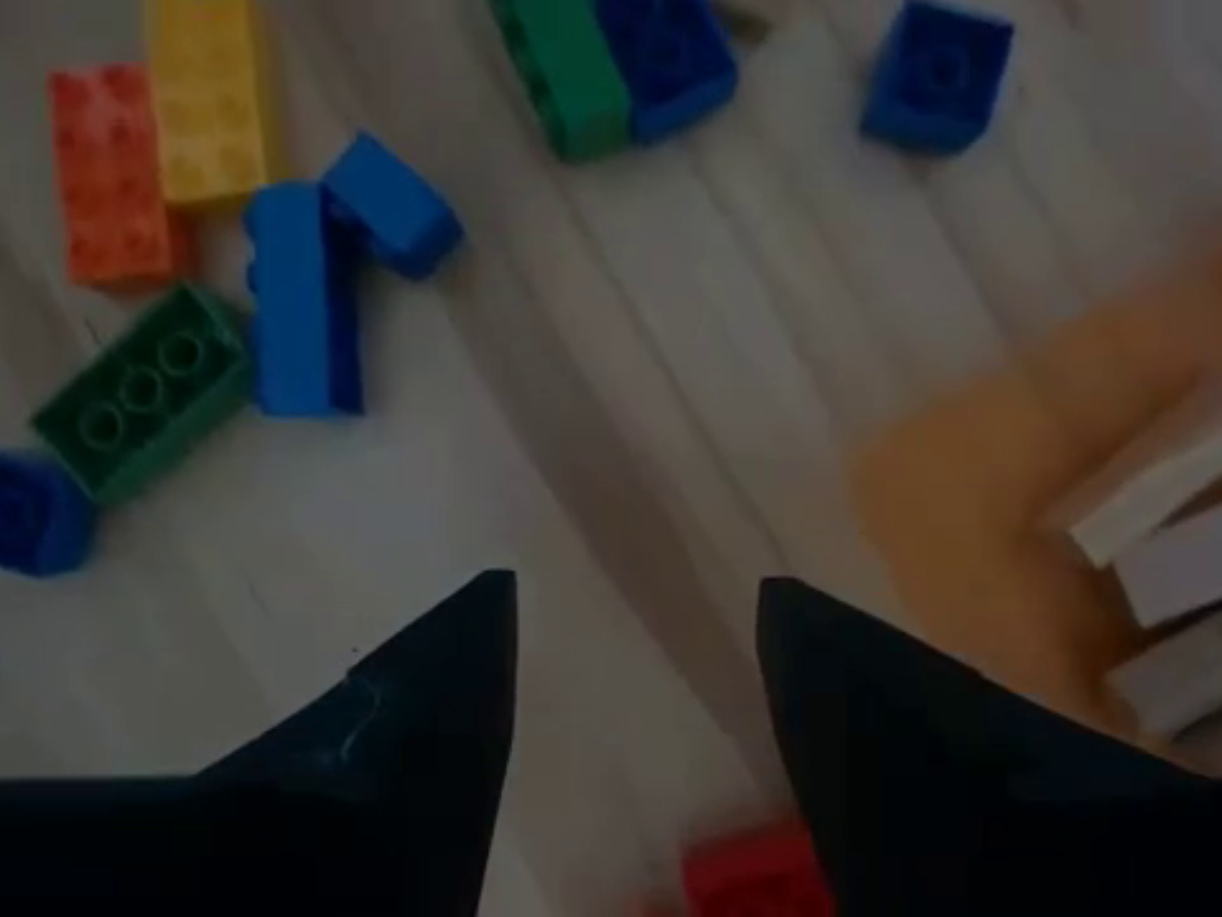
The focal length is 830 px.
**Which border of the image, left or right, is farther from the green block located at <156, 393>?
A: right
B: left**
A

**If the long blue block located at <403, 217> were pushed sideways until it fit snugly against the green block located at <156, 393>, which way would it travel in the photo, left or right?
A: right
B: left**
B

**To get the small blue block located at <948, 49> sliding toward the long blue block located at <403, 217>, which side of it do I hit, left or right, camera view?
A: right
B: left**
A

